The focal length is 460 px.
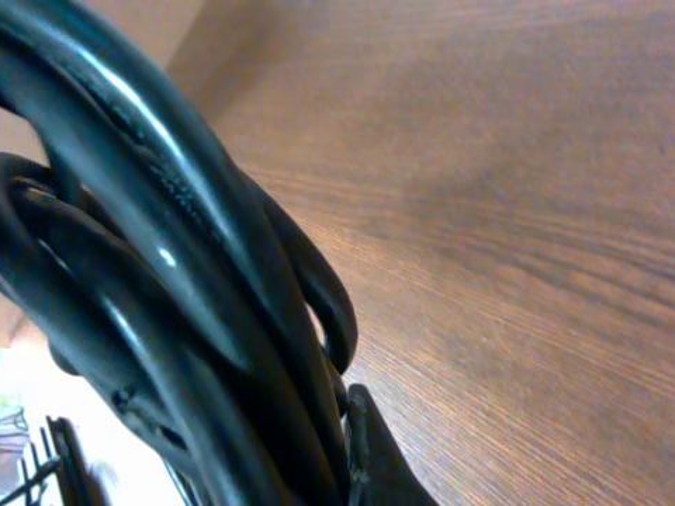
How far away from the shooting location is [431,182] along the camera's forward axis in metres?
0.307

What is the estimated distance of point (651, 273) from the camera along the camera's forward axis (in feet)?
0.668

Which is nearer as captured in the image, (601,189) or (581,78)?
(601,189)

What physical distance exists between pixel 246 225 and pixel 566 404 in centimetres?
19.2

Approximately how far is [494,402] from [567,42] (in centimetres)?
22.1

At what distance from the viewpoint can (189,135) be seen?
0.064 metres

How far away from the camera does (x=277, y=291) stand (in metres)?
0.070

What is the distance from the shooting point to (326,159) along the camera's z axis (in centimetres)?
39.1

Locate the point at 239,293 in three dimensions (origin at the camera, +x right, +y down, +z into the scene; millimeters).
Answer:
(-15, 6, 68)

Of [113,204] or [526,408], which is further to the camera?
[526,408]

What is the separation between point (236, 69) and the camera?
23.75 inches

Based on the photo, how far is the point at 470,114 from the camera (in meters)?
0.308

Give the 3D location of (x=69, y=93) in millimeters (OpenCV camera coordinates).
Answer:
(-38, -22, 63)

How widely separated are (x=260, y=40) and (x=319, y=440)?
61.2cm

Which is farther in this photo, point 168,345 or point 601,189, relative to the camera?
point 601,189

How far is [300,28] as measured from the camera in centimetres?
53.0

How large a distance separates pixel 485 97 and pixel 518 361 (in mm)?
178
